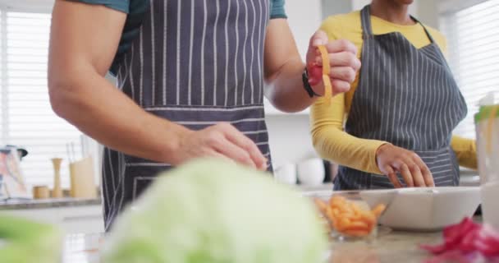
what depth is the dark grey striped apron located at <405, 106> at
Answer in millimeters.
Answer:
2653 mm
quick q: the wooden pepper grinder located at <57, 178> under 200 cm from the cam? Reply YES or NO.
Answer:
NO
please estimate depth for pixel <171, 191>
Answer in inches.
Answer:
42.8 in
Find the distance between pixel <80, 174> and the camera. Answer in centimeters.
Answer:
457.8 cm
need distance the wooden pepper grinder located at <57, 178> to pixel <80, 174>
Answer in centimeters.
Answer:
17.9 cm
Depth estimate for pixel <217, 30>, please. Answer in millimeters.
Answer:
2122 mm
